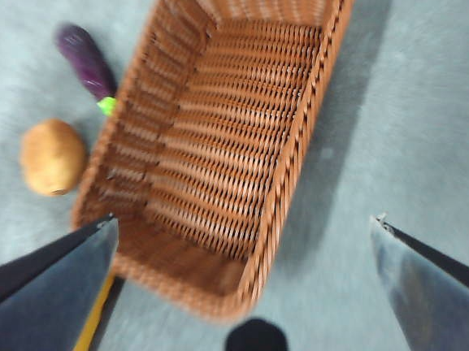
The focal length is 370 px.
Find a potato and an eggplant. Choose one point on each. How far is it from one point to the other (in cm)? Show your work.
Potato: pixel (53, 158), depth ≈ 37.0 cm
Eggplant: pixel (76, 45), depth ≈ 42.2 cm
Gap across the image ≈ 12.8 cm
Depth gap = 42.2 − 37.0 = 5.2 cm
Distance = √(gap across the image² + depth gap²) = √(12.8² + 5.2²) = 13.8 cm
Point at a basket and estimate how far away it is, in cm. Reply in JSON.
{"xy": [197, 158], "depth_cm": 35.3}
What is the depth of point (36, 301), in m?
0.083
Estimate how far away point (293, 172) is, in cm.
25.8
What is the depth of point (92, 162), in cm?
32.7
